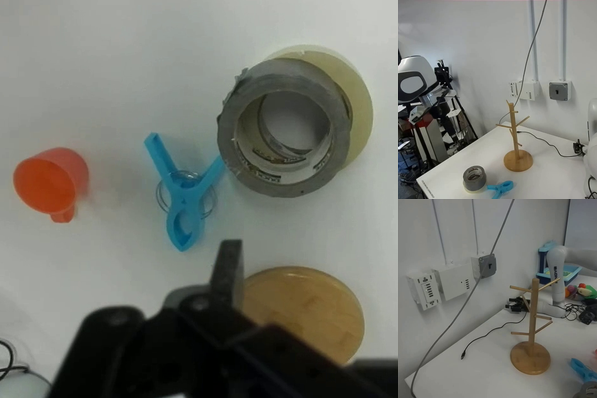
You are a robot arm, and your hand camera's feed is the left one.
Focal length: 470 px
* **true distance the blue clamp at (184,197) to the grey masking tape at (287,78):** 17.2 centimetres.
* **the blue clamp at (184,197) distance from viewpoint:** 45.5 centimetres.
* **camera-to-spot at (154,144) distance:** 44.0 centimetres.
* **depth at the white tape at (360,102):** 37.6 centimetres.
